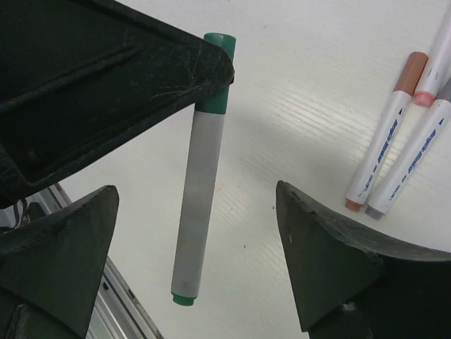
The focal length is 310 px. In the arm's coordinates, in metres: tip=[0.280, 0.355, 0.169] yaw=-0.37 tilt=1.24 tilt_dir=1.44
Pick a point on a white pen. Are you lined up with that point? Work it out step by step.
White pen: pixel (437, 117)
Where the gripper would land if lowered vertically: (195, 191)
Offset right in the image ≈ 0.104 m
Offset up in the image ≈ 0.054 m
Image right, in the arm's axes = (cos(yaw), sin(yaw)) = (cos(-0.37), sin(-0.37)) = (0.932, -0.362)
Image up, in the arm's axes = (-sin(yaw), cos(yaw)) = (0.362, 0.932)
Move = offset right * image right + offset up * image up = 0.104 * (0.932, -0.362) + 0.054 * (0.362, 0.932) = (0.116, 0.013) m
Target = tip + move = (0.280, 0.355) + (0.116, 0.013) = (0.396, 0.368) m
Distance to move = sqrt(0.116^2 + 0.013^2) = 0.117 m
Lined up (within 0.02 m)? 0.117 >= 0.02, so no
